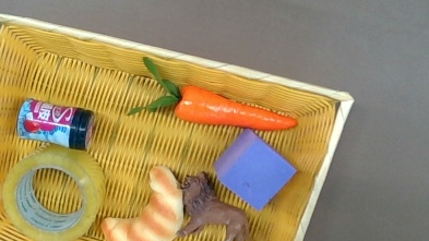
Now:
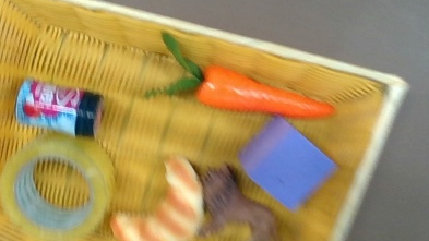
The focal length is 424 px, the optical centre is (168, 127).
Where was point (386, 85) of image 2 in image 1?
[337, 100]
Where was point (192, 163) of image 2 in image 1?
[173, 171]
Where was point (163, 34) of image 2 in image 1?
[144, 59]
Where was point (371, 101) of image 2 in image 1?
[326, 115]
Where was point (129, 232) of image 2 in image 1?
[118, 234]
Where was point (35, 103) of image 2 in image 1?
[34, 119]
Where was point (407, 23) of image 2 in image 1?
[358, 46]
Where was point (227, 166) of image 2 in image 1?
[204, 173]
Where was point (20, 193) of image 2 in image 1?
[21, 199]
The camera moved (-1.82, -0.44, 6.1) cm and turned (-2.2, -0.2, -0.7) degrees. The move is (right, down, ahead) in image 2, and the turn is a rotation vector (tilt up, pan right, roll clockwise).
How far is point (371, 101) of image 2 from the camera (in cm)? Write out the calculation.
Same point in image 1: (326, 115)
Lens distortion: small
Corrected for the turn = (326, 115) rotated by (2.2, 0.2, 0.7) degrees = (328, 101)
Disparity in x = 328 − 371 = -43 px
Pixels from centre = 328 − 168 = 160 px
Depth = (focal length × move right − pixels from centre × move ahead) ÷ disparity = (424 × (-1.82) − 160 × 6.1) ÷ (-43) = (-771.68 − 976) ÷ (-43) = -1747.68 ÷ (-43) = 40.6 cm
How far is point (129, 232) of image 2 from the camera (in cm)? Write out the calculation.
Same point in image 1: (118, 234)
Lens distortion: small
Corrected for the turn = (118, 234) rotated by (2.2, 0.2, 0.7) degrees = (119, 216)
Disparity in y = 216 − 232 = -16 px
Pixels from centre = 216 − 127 = 89 px
Depth = (focal length × move down − pixels from centre × move ahead) ÷ disparity = (424 × (-0.44) − 89 × 6.1) ÷ (-16) = (-186.56 − 542.9) ÷ (-16) = -729.46 ÷ (-16) = 45.6 cm
